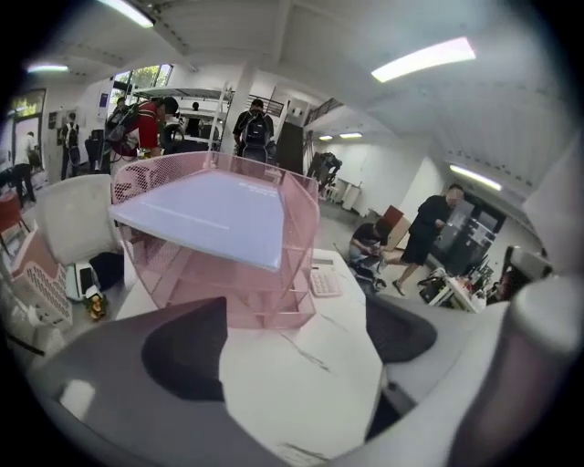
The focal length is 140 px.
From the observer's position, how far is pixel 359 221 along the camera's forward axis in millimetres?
3631

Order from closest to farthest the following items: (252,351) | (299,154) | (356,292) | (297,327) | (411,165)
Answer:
(252,351) → (297,327) → (356,292) → (411,165) → (299,154)

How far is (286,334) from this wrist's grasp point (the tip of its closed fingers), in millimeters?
245

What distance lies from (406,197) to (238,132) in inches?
134.64

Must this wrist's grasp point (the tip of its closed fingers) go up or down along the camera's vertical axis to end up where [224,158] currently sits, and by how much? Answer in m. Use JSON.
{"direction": "up", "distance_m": 0.261}

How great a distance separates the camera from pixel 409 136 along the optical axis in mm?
2309

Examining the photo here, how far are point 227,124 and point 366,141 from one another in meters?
3.966

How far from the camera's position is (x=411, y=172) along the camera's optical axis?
2.368 m

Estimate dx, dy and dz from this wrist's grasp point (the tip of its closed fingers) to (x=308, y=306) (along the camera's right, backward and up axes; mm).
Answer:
(23, -175, -112)

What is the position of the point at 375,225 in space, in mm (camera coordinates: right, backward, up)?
(1040, -1637, 94)

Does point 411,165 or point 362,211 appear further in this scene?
point 362,211

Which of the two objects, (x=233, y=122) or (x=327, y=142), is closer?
(x=233, y=122)

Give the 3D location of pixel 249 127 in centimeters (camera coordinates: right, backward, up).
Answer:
(-54.8, -138.0, 127.8)

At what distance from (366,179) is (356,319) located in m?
4.148

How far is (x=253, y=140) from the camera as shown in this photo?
1.472m

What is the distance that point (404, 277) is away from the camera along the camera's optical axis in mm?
1846

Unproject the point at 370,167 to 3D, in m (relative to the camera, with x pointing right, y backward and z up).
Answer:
(2.160, -3.475, 1.896)

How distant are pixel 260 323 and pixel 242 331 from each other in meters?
0.047

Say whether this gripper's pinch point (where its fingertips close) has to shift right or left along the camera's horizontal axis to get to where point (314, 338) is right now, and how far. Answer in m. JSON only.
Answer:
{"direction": "right", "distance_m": 0.038}

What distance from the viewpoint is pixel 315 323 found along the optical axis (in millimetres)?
320

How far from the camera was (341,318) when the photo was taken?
13.92 inches

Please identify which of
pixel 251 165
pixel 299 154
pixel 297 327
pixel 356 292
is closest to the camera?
pixel 297 327

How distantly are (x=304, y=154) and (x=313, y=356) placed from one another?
656.0 centimetres

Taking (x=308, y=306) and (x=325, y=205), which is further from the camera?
(x=325, y=205)

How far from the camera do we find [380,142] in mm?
3146

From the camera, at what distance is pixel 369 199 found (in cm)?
345.7

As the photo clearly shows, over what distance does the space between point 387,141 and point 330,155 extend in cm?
163.4
